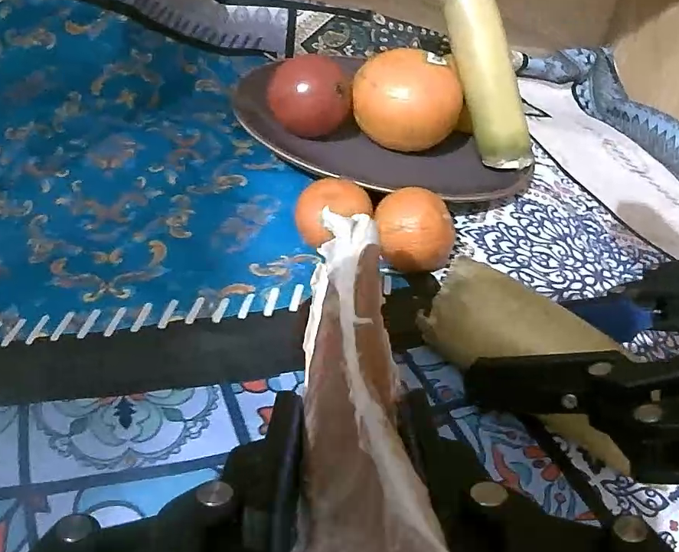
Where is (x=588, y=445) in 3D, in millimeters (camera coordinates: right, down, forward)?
(85, 58, 138)

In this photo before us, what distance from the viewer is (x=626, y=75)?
440mm

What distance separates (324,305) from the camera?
11.5cm

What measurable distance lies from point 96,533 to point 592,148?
1.405 ft

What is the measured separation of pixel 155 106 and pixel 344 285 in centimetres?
24.2

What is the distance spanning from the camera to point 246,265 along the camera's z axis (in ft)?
0.65

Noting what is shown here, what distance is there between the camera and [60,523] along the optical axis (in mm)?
65

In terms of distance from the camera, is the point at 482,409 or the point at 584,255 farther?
the point at 584,255

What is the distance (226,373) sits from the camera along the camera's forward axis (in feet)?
0.49

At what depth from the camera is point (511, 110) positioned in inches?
10.09

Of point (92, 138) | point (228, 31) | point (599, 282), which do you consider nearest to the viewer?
point (599, 282)

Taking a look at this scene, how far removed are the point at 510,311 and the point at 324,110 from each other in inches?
6.16

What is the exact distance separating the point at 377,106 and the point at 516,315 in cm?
15.2

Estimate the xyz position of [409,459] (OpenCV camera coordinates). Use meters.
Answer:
(0.014, 0.037, 0.089)

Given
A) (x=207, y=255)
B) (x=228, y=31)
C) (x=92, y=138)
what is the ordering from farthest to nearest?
(x=228, y=31) → (x=92, y=138) → (x=207, y=255)

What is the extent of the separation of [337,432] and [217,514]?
32 mm

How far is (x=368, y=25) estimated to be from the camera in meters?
0.38

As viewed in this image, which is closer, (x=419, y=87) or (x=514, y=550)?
(x=514, y=550)

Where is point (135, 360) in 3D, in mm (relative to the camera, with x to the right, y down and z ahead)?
(-69, 28, 146)

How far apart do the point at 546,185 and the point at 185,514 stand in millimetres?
292

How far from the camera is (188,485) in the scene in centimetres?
11.4

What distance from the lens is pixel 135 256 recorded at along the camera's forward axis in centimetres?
18.9

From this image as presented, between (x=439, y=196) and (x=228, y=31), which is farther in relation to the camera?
(x=228, y=31)
